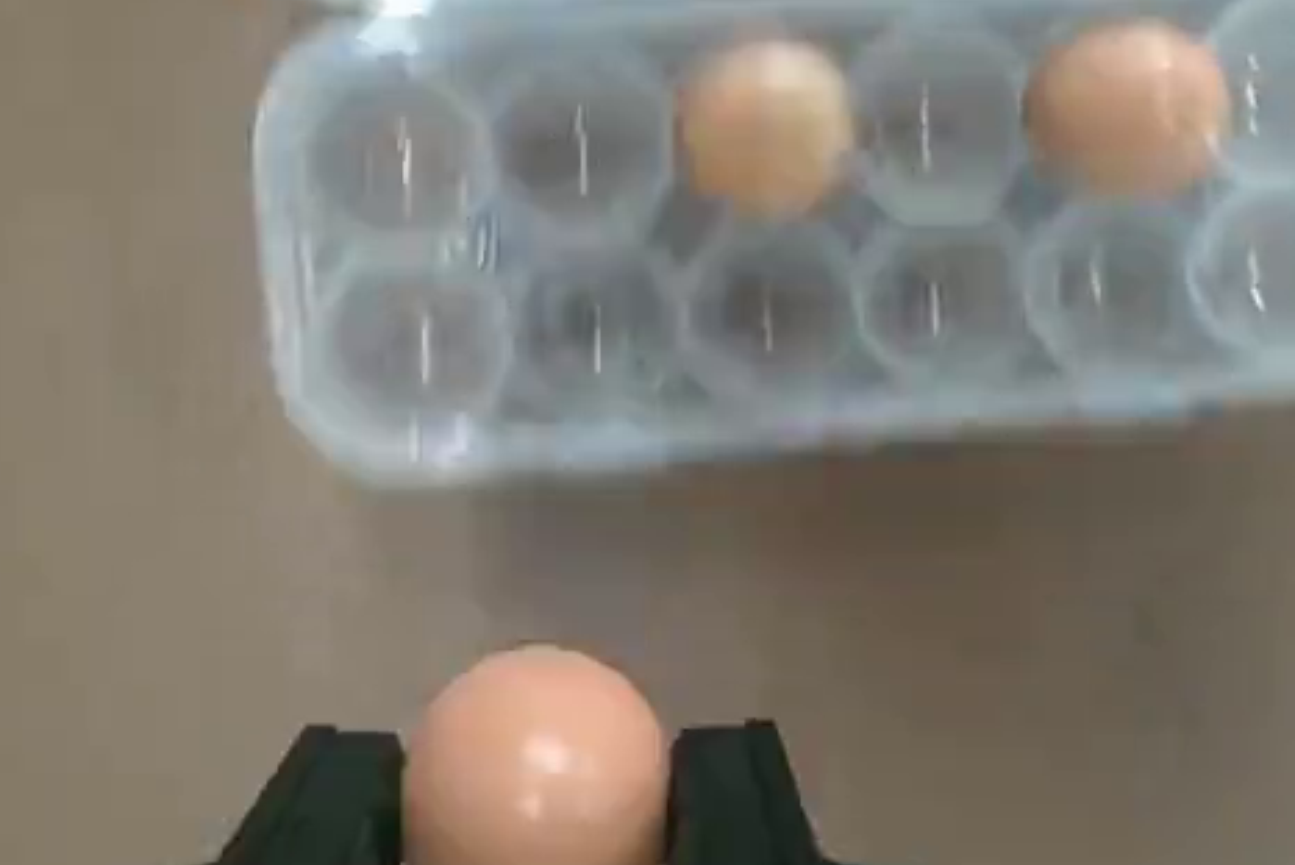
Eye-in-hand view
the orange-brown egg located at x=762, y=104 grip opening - 4.3cm
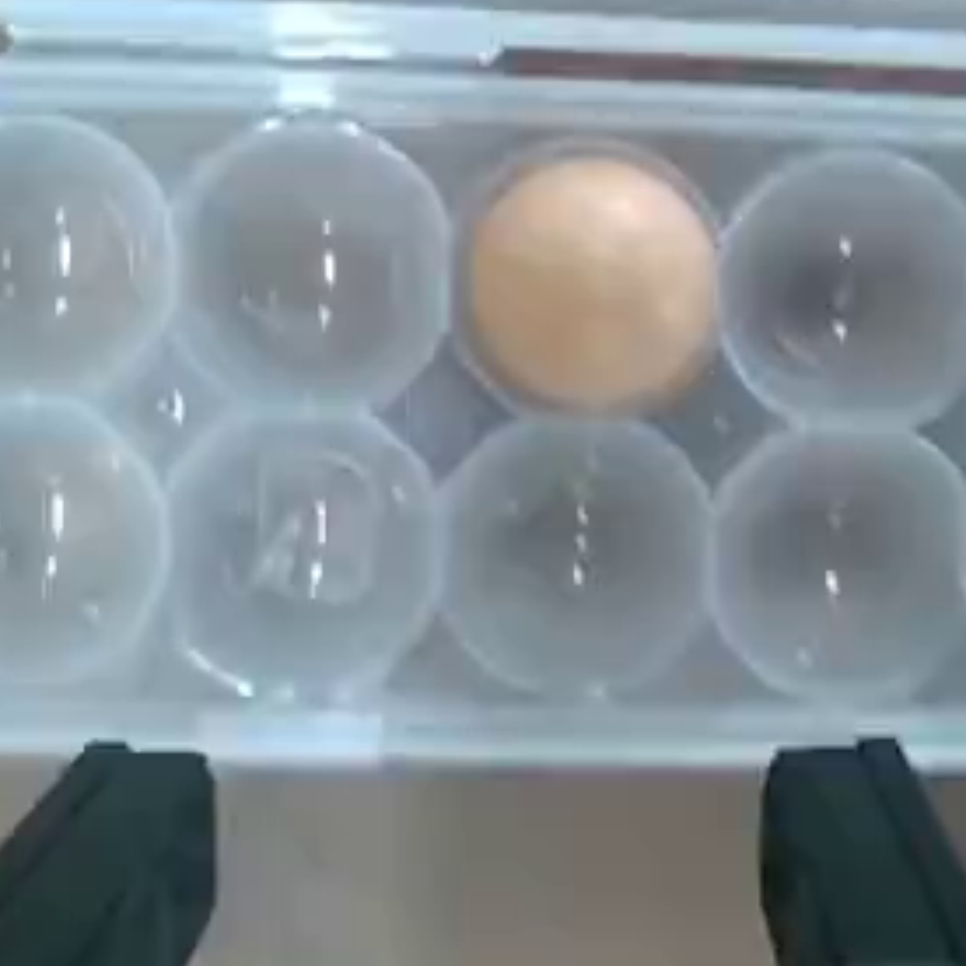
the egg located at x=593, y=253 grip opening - 4.1cm
